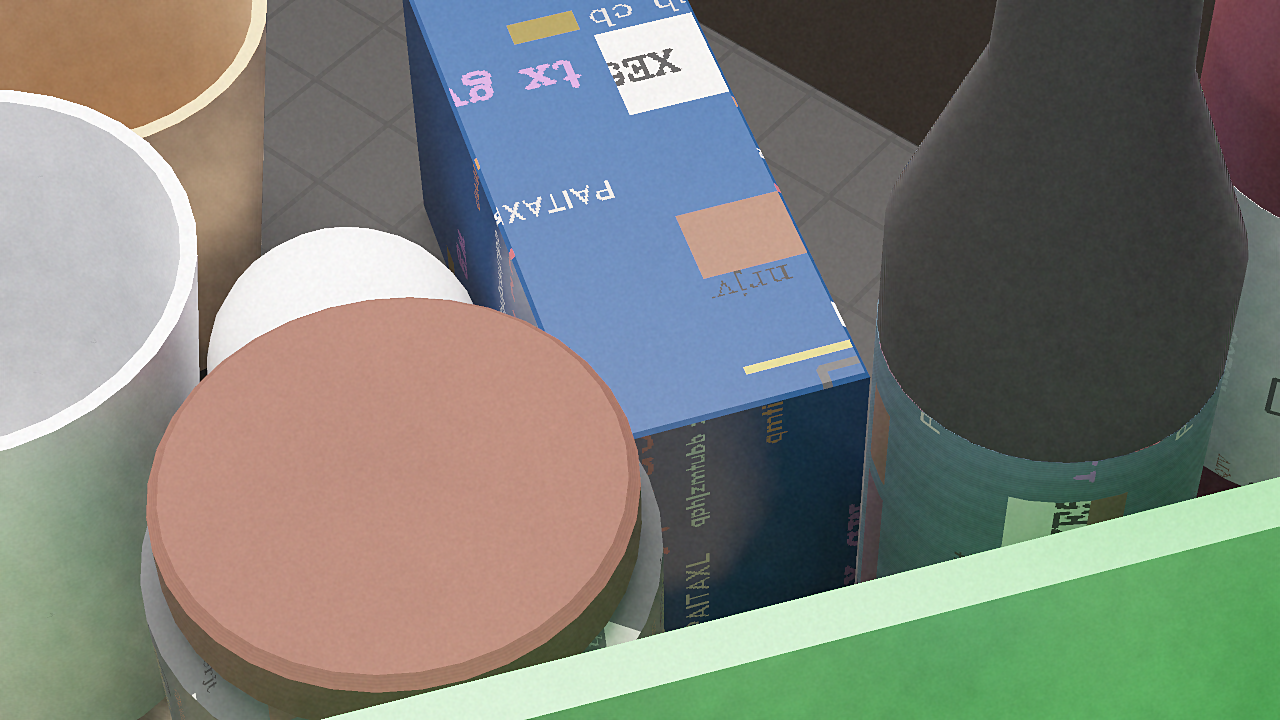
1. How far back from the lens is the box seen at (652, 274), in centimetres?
I'd say 56 centimetres.
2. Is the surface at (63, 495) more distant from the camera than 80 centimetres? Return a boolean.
False
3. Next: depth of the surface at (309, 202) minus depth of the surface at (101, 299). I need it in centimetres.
Depth difference is 11 centimetres.
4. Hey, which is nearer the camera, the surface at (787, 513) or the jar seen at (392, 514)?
It looks like the jar seen at (392, 514) is nearer.
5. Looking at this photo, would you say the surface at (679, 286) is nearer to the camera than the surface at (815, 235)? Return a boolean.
True
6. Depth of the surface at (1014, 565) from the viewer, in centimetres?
I'd say 46 centimetres.
